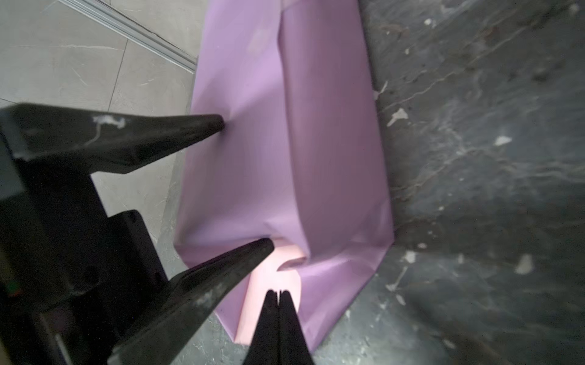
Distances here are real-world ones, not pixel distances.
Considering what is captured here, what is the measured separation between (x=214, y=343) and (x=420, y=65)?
297mm

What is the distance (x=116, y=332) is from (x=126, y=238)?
4.6 centimetres

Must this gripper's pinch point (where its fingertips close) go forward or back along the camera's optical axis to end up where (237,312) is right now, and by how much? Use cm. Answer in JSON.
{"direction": "forward", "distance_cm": 8.2}

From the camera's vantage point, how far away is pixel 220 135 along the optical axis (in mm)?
118

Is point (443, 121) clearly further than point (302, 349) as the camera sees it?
Yes

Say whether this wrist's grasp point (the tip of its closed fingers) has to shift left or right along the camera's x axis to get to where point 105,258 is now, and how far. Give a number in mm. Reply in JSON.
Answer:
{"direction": "left", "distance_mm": 86}

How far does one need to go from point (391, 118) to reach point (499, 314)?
0.310 ft

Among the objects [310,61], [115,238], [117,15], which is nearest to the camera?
[310,61]

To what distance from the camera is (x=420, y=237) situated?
99mm

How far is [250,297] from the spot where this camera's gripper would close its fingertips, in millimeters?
95

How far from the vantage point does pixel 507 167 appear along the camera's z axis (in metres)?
0.082

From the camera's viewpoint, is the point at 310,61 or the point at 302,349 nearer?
the point at 302,349

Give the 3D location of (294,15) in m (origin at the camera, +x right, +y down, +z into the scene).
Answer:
(0.006, -0.066, 0.086)

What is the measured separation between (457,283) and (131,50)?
2.740 feet

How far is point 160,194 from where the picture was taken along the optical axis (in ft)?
2.109

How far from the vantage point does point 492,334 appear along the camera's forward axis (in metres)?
0.076

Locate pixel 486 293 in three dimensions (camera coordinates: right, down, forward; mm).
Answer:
(80, 40, 79)

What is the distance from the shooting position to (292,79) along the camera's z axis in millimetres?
79

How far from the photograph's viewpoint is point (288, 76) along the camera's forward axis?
0.258 feet

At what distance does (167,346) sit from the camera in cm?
8.8

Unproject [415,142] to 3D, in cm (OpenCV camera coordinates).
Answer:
(7.2, -2.0, 10.9)

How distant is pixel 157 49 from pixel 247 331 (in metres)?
0.771

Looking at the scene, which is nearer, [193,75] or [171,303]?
[171,303]

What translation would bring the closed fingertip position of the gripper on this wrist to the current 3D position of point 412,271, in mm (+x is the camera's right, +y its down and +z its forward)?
(65, -10, 5)

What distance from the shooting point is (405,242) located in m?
0.104

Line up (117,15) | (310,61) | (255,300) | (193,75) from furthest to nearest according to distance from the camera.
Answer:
(193,75)
(117,15)
(255,300)
(310,61)

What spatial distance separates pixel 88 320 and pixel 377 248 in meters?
0.141
